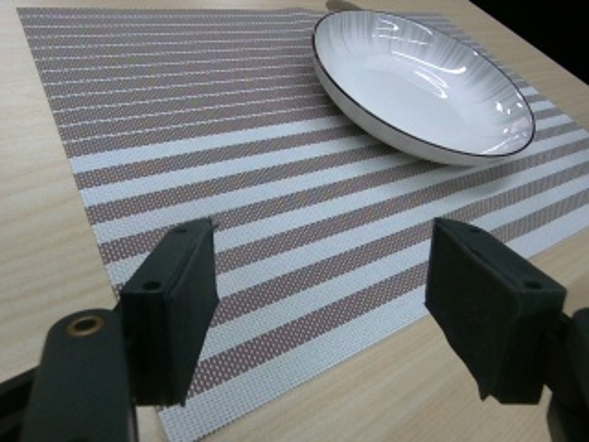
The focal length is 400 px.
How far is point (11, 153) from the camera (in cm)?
19.9
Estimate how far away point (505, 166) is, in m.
0.32
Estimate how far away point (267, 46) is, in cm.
33.2
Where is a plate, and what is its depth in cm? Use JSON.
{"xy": [413, 85], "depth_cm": 34.6}
